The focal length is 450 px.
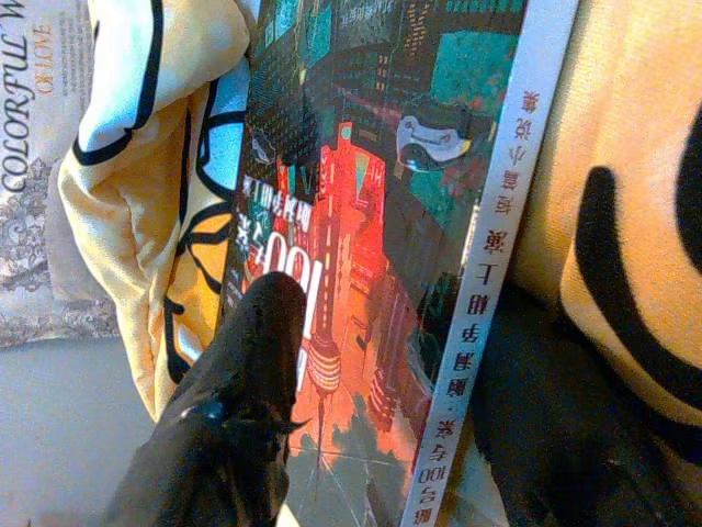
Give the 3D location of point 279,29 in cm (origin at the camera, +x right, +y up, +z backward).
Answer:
(-2.6, 8.5, -16.3)

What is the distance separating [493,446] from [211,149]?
0.18 m

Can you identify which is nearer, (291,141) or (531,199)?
(531,199)

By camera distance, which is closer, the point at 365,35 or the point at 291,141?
the point at 365,35

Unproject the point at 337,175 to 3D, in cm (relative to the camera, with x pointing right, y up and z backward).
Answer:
(-0.4, 2.3, -12.3)

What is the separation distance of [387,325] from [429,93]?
4.9 centimetres

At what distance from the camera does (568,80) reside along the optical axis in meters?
0.07

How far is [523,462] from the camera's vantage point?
69mm

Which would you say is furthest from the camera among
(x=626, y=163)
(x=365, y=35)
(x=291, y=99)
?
(x=291, y=99)

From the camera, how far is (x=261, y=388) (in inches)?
2.65

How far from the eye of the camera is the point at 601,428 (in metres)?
0.06

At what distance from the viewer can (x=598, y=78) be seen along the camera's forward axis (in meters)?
0.07

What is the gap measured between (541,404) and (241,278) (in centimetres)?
15.0

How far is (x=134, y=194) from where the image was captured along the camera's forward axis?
8.45 inches

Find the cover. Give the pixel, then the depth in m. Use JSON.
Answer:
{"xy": [383, 219], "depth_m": 0.101}

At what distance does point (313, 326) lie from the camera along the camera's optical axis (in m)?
0.14

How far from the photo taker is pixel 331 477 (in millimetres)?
127
